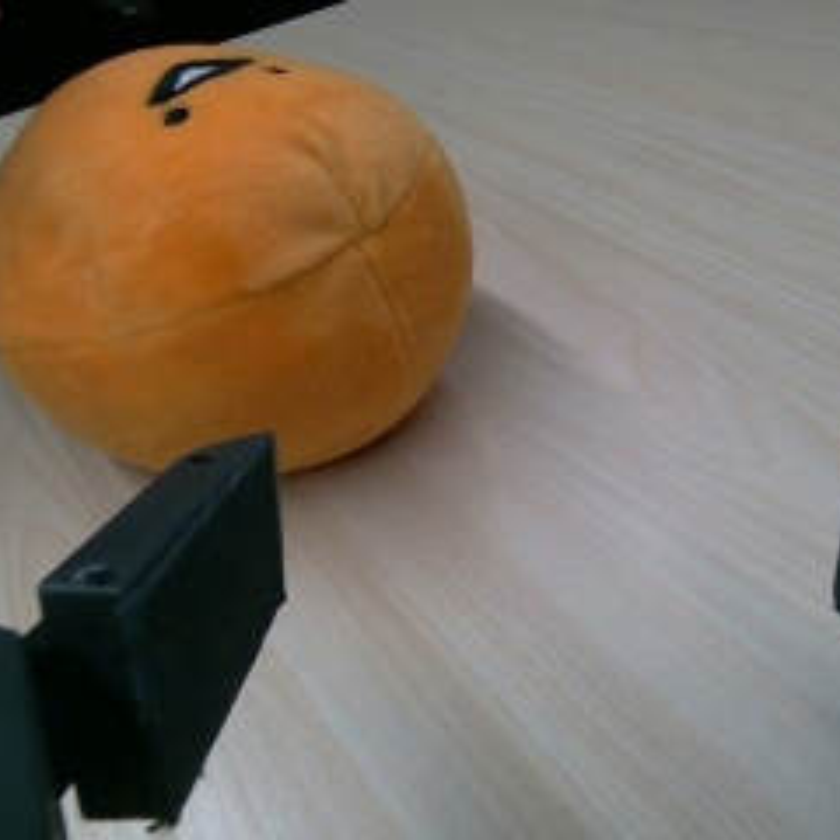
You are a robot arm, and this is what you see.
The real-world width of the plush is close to 4.4 inches.
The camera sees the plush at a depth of 6.3 inches.
